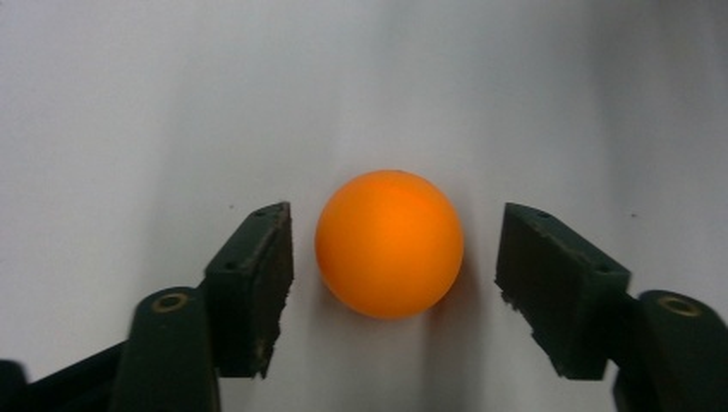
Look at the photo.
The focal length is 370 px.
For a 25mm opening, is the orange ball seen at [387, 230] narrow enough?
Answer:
No
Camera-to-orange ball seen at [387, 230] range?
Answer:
Around 89mm
